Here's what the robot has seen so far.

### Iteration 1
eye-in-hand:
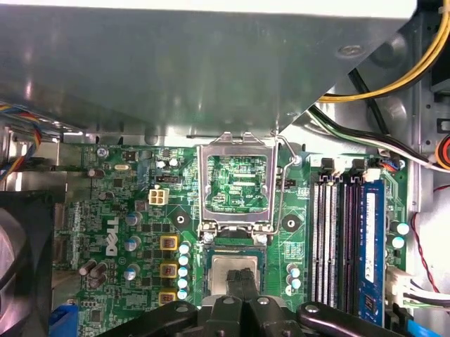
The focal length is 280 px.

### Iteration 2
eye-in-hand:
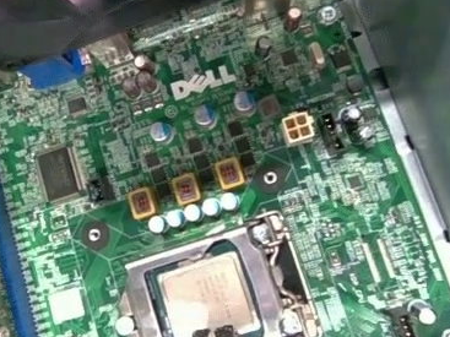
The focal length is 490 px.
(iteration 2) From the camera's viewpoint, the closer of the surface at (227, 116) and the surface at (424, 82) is the surface at (424, 82).
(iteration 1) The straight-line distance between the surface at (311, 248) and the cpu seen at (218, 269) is 64 mm.
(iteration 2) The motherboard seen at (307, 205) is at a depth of 196 mm.
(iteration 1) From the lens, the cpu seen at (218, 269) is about 180 mm away.
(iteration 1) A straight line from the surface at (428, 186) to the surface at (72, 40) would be 229 mm long.
